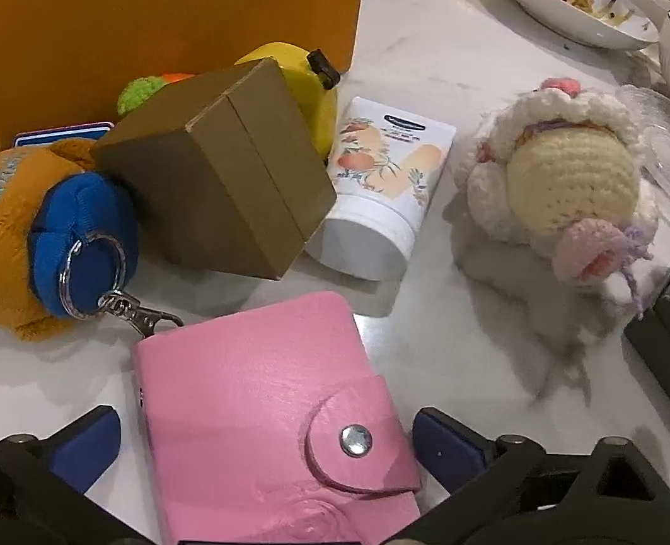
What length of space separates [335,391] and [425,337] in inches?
2.11

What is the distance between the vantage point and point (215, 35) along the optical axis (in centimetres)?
18.7

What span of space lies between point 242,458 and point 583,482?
85mm

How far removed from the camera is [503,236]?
0.18 metres

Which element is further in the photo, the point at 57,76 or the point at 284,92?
the point at 57,76

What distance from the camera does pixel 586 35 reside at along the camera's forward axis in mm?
315

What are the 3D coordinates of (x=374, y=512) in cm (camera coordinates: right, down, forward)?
(1.2, 6.3, 11.4)

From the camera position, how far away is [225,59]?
0.655ft

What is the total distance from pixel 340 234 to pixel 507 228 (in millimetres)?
69

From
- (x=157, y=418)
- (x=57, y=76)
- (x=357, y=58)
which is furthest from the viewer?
(x=357, y=58)

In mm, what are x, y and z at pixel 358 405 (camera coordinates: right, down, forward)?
(7, 36, 125)

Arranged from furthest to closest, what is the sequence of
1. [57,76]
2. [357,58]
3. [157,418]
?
[357,58]
[57,76]
[157,418]

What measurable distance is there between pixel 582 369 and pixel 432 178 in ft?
0.33

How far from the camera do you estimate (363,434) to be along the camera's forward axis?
122 mm

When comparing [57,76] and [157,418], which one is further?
[57,76]

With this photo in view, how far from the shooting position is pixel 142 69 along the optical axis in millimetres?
179

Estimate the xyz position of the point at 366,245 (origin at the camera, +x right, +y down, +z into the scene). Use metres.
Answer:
(0.011, -0.009, 0.160)

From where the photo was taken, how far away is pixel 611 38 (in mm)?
301

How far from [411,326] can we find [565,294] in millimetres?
76

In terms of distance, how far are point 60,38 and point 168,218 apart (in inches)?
3.68

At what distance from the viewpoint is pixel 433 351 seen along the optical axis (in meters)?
0.17

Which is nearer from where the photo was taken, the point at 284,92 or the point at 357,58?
the point at 284,92

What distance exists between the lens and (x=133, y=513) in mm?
119
